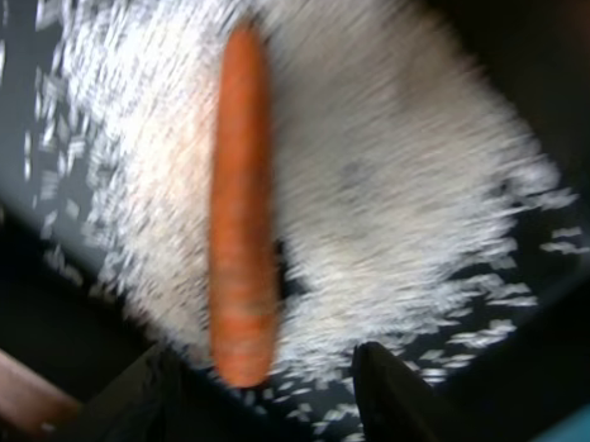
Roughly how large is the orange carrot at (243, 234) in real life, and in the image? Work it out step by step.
Real span ≈ 13.3 cm
Opposite edges: (243, 23), (243, 386)
Apparent span = 386 - 23 = 363 px
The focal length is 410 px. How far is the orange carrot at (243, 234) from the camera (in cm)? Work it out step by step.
Depth = focal length × real span / apparent span = 410 × 13.3 / 363 = 15.0 cm
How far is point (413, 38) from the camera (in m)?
0.141
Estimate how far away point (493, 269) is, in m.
0.174
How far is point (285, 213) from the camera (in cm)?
16.2
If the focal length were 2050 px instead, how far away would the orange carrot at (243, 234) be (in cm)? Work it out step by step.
Depth = focal length × real span / apparent span = 2050 × 13.3 / 363 = 75.1 cm
